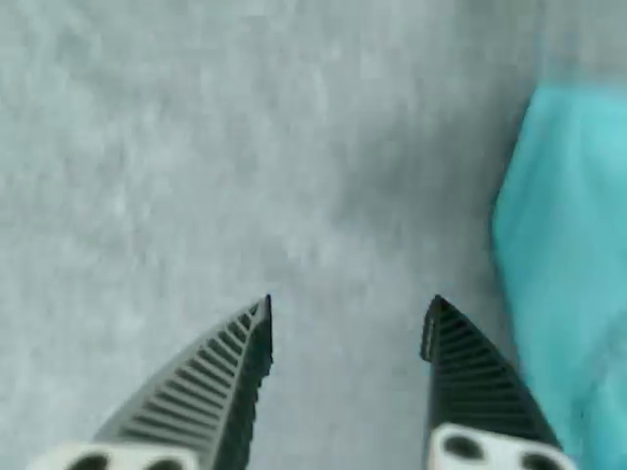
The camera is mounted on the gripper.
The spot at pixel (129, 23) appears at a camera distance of 0.18 metres.
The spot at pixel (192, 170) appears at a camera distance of 0.19 metres.
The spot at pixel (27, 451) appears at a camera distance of 0.22 metres.
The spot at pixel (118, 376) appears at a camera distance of 0.21 metres.
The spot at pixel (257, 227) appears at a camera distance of 0.20 metres.
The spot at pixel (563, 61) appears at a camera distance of 0.19 metres.
